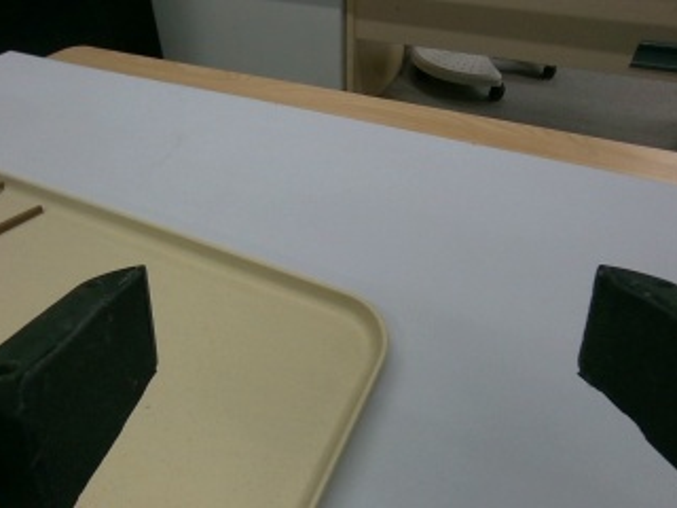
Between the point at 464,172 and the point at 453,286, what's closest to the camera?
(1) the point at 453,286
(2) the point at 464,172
(1)
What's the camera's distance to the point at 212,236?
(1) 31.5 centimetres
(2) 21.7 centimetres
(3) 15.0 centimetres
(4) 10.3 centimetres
(1)
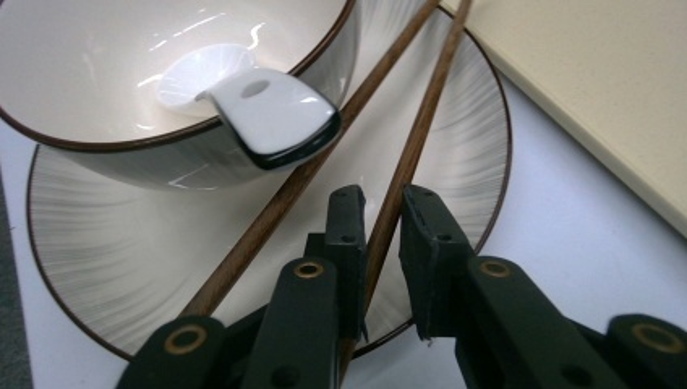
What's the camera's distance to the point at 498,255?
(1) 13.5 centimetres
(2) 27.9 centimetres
(1)
